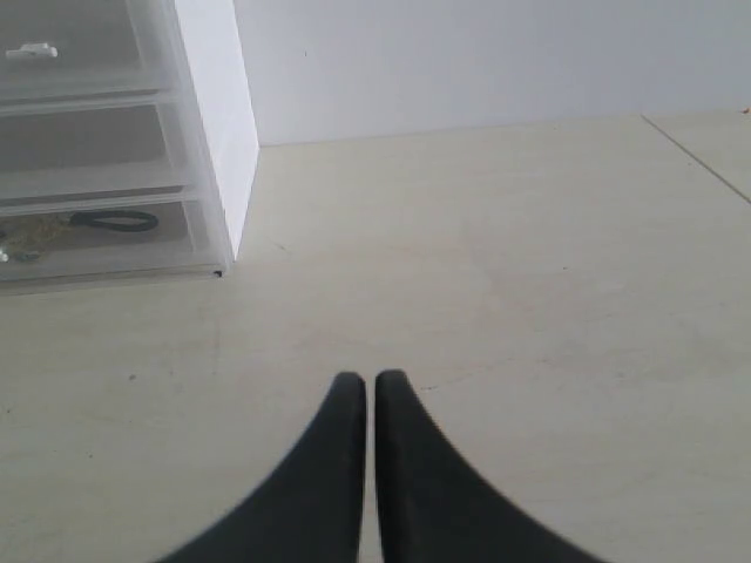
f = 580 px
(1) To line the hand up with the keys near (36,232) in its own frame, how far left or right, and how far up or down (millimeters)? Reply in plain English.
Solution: The gripper should go 253 mm left and 66 mm down.
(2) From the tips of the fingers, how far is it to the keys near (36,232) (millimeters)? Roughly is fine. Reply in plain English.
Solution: I'd put it at 419 mm.
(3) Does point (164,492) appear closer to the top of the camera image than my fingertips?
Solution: No.
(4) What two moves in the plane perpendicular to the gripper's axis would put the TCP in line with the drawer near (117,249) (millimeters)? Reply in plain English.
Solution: Shift 200 mm left and 84 mm down.
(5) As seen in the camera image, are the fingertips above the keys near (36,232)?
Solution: No.
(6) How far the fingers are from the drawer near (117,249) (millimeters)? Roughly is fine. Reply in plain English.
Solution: About 404 mm straight-line.
